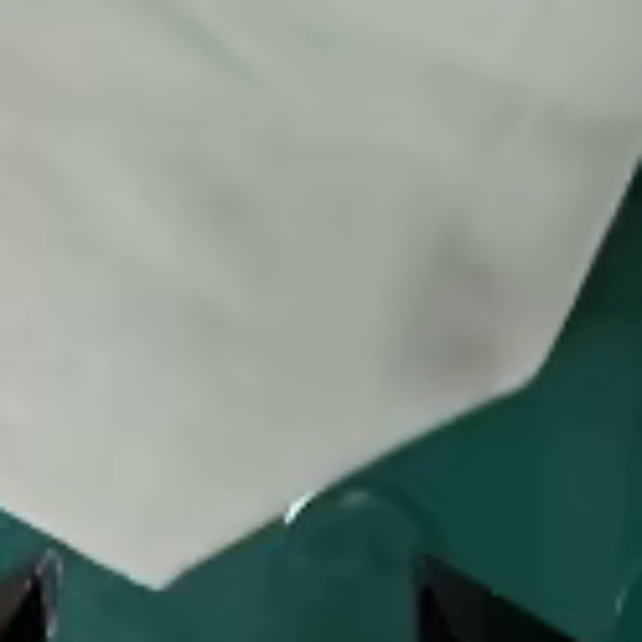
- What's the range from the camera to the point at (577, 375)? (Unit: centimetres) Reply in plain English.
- The depth at the point at (577, 375) is 21.5 centimetres.
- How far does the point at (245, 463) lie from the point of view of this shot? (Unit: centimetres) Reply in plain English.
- The camera is separated from the point at (245, 463) by 24.8 centimetres.
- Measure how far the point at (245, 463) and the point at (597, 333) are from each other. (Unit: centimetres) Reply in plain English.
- The actual distance between the point at (245, 463) and the point at (597, 333) is close to 7.8 centimetres.
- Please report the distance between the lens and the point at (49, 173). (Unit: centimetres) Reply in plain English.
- The point at (49, 173) lies at roughly 22.1 centimetres from the camera.
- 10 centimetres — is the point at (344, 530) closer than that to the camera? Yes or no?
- no
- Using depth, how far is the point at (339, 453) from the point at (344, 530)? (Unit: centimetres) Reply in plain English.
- Going straight from the point at (339, 453) to the point at (344, 530) covers 2.2 centimetres.
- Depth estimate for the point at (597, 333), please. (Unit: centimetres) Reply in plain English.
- Relative to the camera, the point at (597, 333) sits at a depth of 21.0 centimetres.
